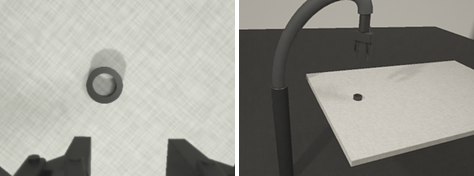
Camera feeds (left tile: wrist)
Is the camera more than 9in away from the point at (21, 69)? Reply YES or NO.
YES

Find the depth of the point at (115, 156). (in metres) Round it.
Approximately 0.37m.

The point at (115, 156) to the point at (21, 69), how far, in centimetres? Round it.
Somewhere around 18cm.

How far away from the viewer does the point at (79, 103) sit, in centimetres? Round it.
About 35cm from the camera.

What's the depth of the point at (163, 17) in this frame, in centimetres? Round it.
34cm.

